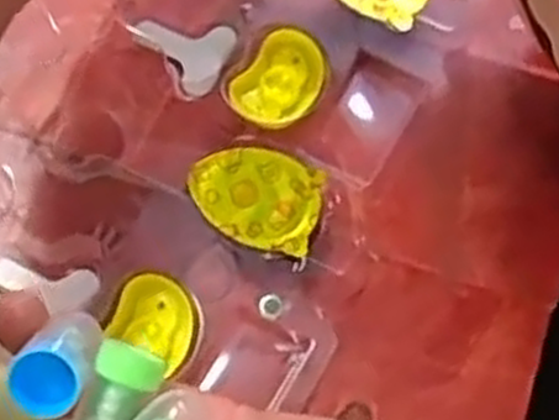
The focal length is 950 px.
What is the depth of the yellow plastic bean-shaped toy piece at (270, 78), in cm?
41.1
